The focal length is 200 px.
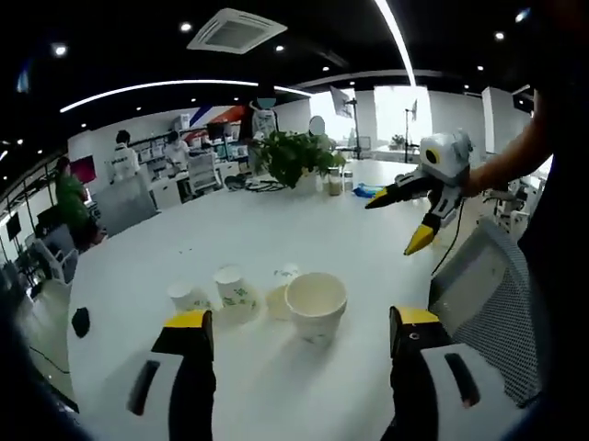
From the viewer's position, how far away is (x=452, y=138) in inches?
7.72

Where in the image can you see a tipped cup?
(280, 292)

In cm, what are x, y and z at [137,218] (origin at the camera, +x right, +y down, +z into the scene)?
(-121.2, -2.6, 109.1)

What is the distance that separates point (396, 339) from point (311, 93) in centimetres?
665.3

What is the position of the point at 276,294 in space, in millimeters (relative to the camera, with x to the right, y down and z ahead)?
(-34, 108, 275)

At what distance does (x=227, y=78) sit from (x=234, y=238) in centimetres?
451.0

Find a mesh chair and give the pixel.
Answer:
(488, 303)

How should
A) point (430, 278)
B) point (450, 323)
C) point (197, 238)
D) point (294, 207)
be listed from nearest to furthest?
point (450, 323), point (430, 278), point (197, 238), point (294, 207)

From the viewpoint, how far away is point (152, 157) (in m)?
3.44

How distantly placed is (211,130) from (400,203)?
393.7 cm

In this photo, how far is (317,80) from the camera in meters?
4.35

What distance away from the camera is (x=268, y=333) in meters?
0.27

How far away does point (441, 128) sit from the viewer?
3.65 meters

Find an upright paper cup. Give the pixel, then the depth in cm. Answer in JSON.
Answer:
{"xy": [317, 304], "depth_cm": 24.4}

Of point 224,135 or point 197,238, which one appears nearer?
point 197,238

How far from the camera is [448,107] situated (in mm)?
3287

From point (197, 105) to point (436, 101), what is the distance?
21.276 ft

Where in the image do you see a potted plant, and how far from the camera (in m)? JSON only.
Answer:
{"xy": [294, 156], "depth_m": 0.755}

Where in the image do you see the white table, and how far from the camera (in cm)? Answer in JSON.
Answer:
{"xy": [230, 230], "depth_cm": 63.4}

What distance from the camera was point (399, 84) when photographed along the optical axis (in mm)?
3799

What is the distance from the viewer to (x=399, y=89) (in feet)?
12.79

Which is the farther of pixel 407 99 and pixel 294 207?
pixel 407 99
